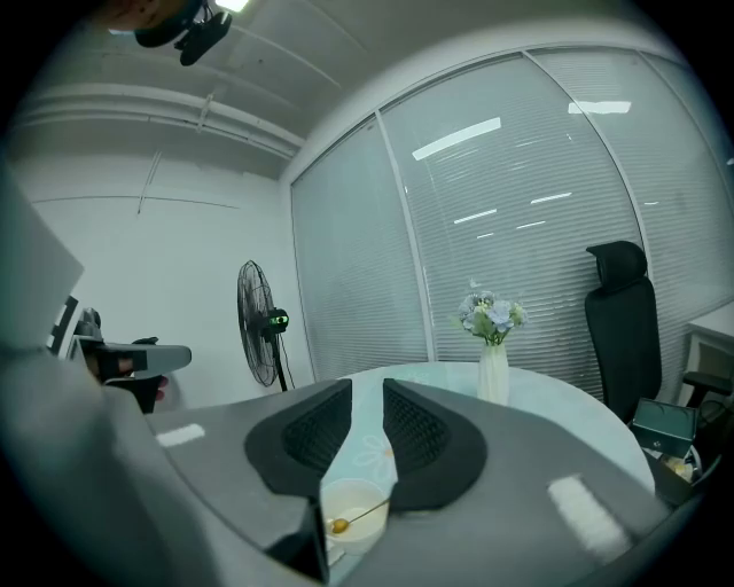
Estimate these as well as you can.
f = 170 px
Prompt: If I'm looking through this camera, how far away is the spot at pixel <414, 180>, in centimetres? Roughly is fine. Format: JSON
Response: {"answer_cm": 83}

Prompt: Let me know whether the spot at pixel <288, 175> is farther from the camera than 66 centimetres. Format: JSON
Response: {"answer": true}

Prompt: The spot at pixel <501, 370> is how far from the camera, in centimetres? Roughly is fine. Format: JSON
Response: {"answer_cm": 29}

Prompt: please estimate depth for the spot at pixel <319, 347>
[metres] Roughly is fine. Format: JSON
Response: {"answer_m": 1.42}

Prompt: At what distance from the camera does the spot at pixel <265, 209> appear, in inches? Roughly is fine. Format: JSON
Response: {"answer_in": 62}

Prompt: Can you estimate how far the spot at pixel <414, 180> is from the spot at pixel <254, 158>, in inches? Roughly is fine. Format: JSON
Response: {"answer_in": 78}

